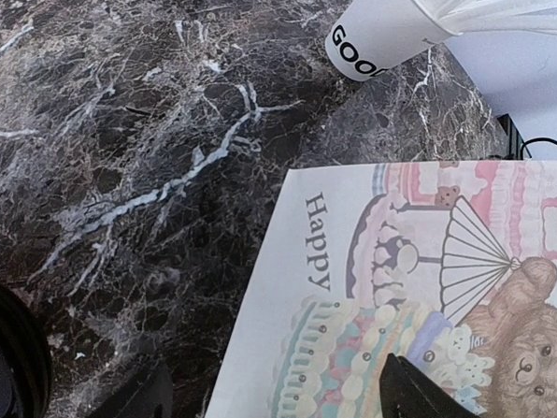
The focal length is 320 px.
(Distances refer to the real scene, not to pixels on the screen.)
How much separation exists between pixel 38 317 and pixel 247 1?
292 mm

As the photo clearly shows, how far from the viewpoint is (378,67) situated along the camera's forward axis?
10.29 inches

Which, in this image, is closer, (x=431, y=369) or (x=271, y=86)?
(x=431, y=369)

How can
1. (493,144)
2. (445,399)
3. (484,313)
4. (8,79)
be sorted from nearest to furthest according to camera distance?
1. (445,399)
2. (484,313)
3. (8,79)
4. (493,144)

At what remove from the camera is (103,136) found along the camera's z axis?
172 mm

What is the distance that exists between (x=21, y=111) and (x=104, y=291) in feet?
0.403

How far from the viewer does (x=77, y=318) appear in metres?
0.145

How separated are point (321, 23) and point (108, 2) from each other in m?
0.204

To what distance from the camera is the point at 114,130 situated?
0.576ft

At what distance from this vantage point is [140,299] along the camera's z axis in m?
0.164

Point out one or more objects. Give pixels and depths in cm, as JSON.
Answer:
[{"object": "white cup", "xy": [376, 35], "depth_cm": 22.7}]

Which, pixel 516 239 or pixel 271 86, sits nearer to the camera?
pixel 516 239

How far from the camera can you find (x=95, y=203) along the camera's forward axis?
0.534 feet

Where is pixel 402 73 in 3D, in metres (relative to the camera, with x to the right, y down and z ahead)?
(0.147, -0.160, 0.337)

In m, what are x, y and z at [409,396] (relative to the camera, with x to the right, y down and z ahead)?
(0.037, 0.053, 0.074)

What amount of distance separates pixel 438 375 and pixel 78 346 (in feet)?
0.565

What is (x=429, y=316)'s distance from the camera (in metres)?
0.103

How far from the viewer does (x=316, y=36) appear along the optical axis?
0.280 metres
